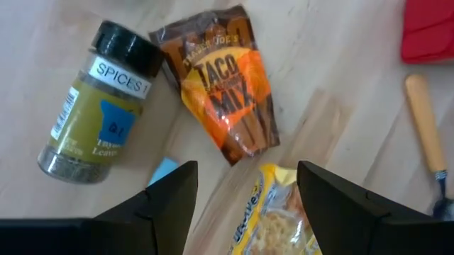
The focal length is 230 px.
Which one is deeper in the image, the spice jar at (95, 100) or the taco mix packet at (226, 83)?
The more distant is the taco mix packet.
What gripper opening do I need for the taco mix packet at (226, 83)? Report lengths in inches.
It's about 2.7 in across.
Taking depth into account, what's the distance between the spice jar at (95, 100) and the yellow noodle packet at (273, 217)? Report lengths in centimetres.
They're about 14.8 cm apart.
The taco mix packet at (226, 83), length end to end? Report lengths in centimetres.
Probably 12.0 cm.
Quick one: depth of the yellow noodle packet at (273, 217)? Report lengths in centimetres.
I'd estimate 17.6 cm.
